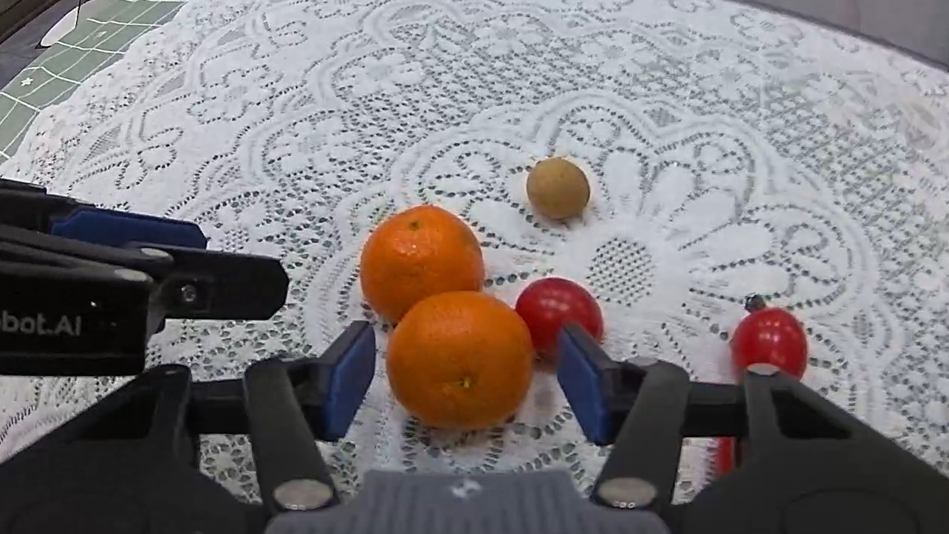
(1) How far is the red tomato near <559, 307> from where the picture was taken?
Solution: 18.4 centimeters from the camera.
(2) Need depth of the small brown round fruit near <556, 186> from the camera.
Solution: The depth is 23.5 centimeters.
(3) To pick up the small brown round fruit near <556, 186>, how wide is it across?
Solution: 2.9 centimeters wide.
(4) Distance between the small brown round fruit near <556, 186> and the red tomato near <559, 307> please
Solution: Approximately 6.7 centimeters.
